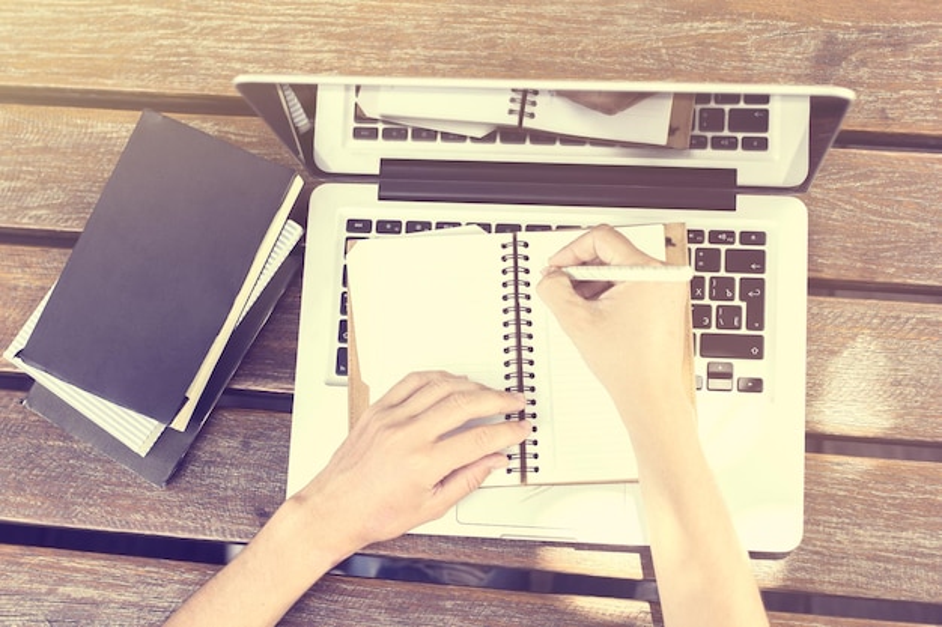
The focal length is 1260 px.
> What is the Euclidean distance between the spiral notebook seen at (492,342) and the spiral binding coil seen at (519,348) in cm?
Around 1.7 cm, point to point.
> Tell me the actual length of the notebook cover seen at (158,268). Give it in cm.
around 17.7 cm
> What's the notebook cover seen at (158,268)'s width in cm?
Probably around 10.3 cm.
